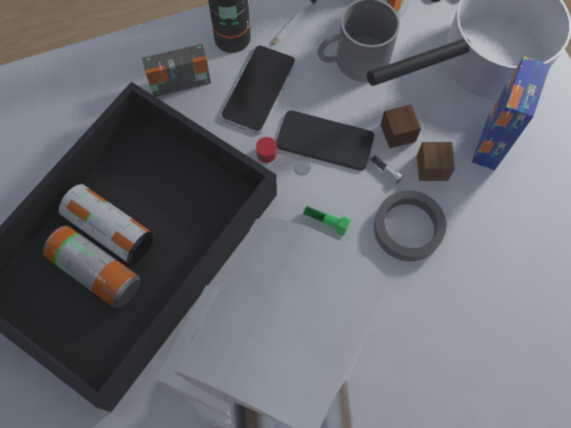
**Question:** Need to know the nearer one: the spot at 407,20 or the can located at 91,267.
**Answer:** the can located at 91,267

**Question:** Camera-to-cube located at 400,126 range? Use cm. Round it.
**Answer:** 99 centimeters

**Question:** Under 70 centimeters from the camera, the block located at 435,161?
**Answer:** no

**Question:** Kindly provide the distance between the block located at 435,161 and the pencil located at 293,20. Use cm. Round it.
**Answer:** 34 centimeters

